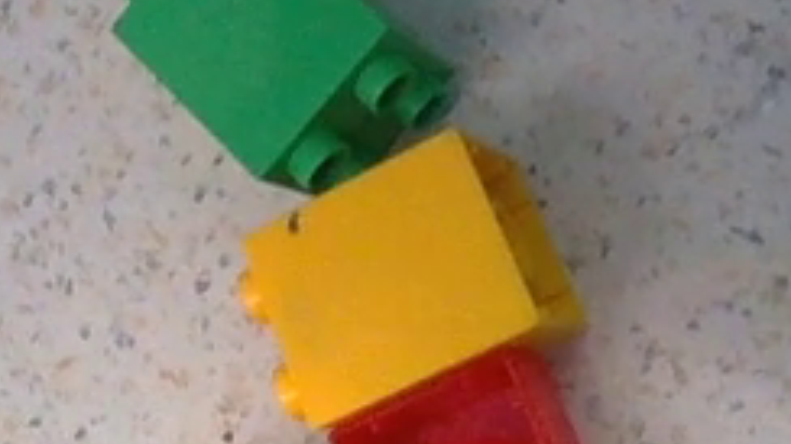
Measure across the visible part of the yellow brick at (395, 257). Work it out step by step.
True size ≈ 3.1 cm
Endpoints: (365, 177), (438, 371)
Size in the image = √((438 − 365)² + (371 − 177)²) = 207 px
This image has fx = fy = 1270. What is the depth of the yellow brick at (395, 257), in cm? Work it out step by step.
Distance = focal length × true size / size in the image = 1270 × 3.1 / 207 = 19.0 cm
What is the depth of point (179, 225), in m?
0.232
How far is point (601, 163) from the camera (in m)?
0.212
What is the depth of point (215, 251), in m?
0.229
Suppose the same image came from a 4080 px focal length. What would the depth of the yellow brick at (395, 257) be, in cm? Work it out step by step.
Distance = focal length × true size / size in the image = 4080 × 3.1 / 207 = 61.1 cm
